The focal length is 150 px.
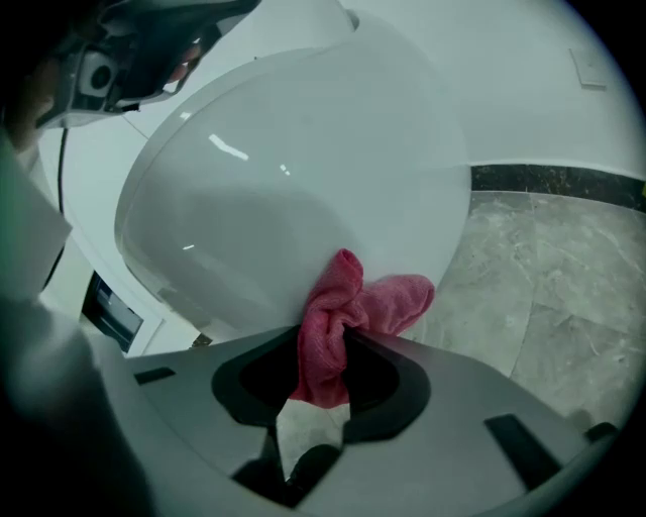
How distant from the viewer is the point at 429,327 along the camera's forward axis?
0.833 feet

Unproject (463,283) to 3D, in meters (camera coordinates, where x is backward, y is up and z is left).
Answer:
(-0.265, -0.063, -0.309)

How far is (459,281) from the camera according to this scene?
0.900 feet

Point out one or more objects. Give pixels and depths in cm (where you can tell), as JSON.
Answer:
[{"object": "toilet bowl", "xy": [283, 192]}, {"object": "crumpled pink cloth", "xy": [347, 309], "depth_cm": 9.7}, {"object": "marble floor", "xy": [545, 272]}]

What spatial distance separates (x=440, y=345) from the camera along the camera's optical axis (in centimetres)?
22.0

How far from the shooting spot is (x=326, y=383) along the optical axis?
0.076 metres

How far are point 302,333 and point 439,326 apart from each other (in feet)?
1.000

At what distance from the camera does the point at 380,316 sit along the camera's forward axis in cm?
10.5

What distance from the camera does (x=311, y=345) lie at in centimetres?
7.8

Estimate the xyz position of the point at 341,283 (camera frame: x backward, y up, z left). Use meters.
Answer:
(-0.099, -0.019, -0.011)

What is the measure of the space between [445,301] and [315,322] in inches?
12.75

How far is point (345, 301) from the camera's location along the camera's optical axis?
98 mm

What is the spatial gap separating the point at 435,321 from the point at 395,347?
28.7cm

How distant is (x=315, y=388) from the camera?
0.250ft
